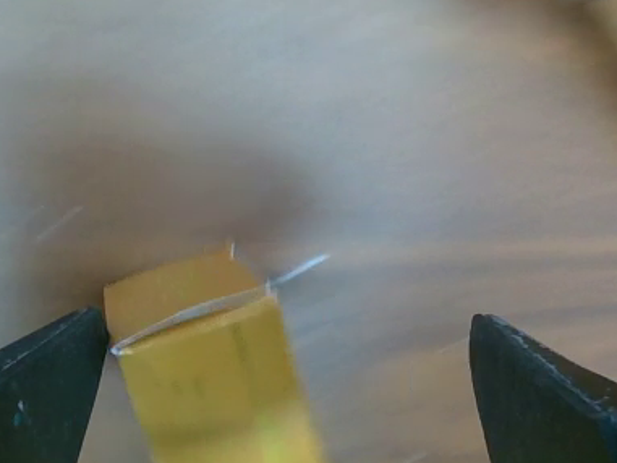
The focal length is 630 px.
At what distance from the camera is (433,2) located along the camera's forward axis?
19.8 cm

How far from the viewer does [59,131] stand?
174mm

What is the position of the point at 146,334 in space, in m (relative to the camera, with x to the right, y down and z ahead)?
(-0.037, 0.023, 0.144)

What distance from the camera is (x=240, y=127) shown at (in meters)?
0.189

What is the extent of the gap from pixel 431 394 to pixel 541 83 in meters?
0.118

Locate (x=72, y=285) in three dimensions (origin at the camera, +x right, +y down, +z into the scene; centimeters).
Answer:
(-6.9, 1.6, 18.4)

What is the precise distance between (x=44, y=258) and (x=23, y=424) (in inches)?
3.20

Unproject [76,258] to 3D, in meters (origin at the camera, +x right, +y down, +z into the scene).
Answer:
(-0.067, 0.008, 0.183)

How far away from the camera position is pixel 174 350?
5.62 inches

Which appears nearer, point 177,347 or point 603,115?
point 177,347

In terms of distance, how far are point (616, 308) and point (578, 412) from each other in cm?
18.4

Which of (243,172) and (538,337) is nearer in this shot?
(243,172)

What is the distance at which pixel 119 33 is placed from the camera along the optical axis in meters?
0.173

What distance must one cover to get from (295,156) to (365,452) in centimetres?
11.1

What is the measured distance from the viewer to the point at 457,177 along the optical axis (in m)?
0.215

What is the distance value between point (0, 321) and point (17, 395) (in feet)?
0.276

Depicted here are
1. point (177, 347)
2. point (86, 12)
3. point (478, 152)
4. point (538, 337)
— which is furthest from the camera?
point (538, 337)

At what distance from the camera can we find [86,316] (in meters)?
0.140

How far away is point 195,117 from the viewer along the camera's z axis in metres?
0.184

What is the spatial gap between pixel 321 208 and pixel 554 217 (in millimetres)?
91

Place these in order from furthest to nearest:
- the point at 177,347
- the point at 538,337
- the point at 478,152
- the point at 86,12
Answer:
the point at 538,337 > the point at 478,152 > the point at 86,12 > the point at 177,347

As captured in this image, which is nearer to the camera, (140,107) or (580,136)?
(140,107)

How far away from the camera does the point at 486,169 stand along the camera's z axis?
218 mm
